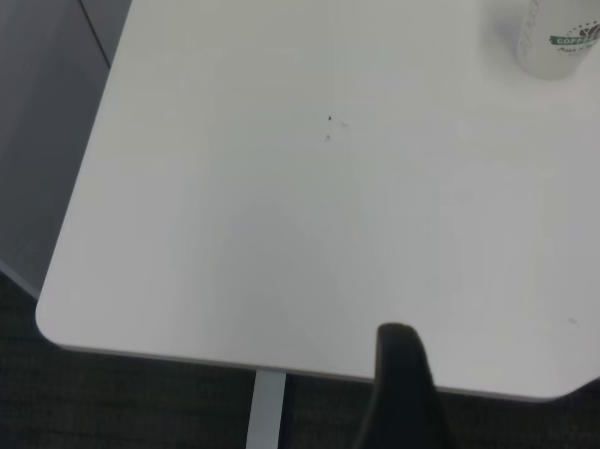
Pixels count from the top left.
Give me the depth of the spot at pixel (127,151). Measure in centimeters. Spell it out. fifty-eight centimetres
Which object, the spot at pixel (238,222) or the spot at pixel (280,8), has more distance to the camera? the spot at pixel (280,8)
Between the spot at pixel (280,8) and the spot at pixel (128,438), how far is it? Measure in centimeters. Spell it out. ninety-nine centimetres
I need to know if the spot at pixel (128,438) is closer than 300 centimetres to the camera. yes
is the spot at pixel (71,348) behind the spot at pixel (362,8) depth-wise no
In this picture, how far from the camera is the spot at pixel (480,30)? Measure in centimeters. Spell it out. sixty-three centimetres
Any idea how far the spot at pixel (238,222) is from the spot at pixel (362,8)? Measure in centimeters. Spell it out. twenty-eight centimetres
